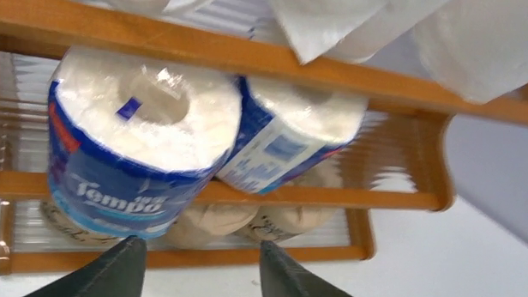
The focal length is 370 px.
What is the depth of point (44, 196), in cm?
27.9
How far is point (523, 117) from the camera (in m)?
0.319
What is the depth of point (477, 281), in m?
0.668
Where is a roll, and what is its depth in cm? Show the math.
Position in the image: (146, 112)
Edge pixels: (49, 132), (222, 163)
Apparent size = sqrt((222 - 49)^2 + (163 - 132)^2) = 176 px
Real size: about 9.9 cm
Distance from the camera = focal length * real size / apparent size = 370 * 9.9 / 176 = 20.8 cm
